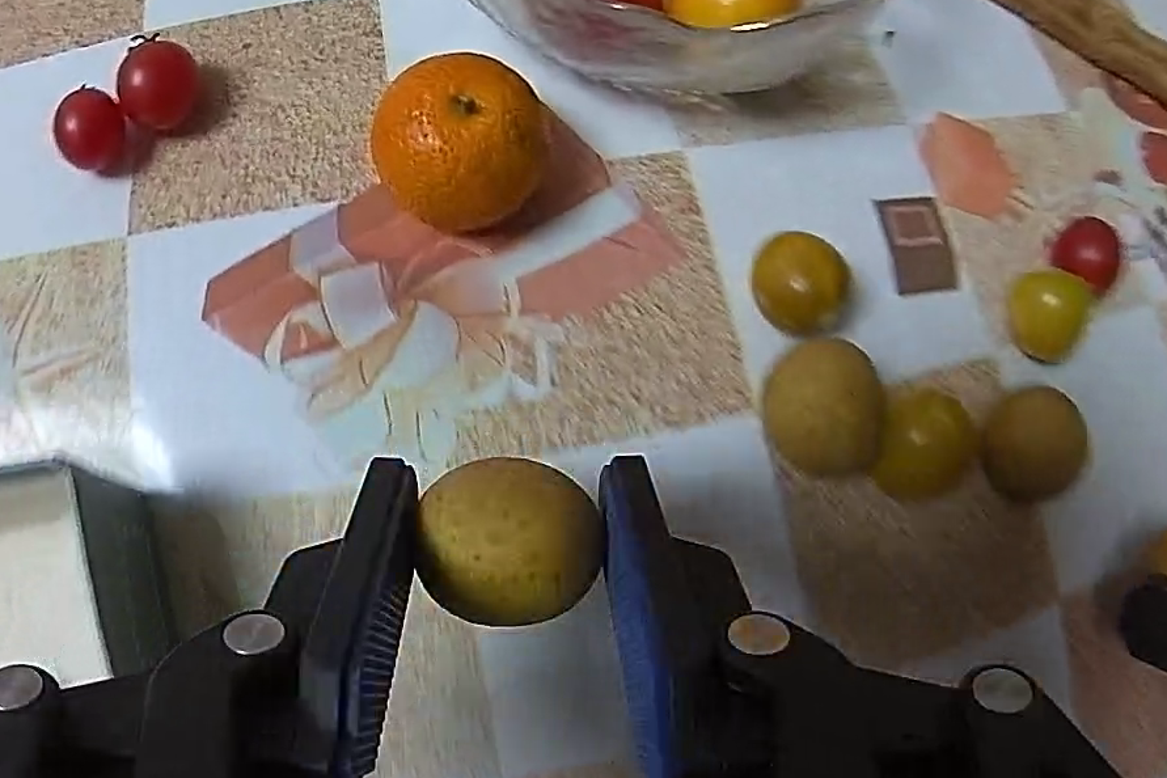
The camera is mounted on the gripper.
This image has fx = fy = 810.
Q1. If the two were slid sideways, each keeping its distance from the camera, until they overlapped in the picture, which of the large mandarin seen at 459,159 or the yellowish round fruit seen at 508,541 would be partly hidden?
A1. the large mandarin

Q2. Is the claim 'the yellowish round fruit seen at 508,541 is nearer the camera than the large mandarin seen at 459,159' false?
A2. no

